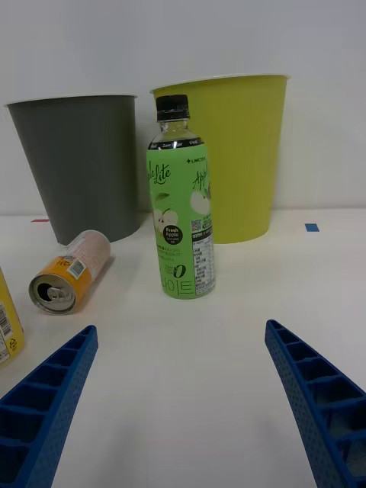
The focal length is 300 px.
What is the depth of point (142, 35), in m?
0.515
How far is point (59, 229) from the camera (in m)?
0.509
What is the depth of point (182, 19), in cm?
49.6
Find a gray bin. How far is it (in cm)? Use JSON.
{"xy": [88, 165], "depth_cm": 44.7}
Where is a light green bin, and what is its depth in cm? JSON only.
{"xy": [229, 156], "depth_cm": 40.7}
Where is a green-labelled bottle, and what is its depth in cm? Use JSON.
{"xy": [179, 207], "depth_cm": 29.0}
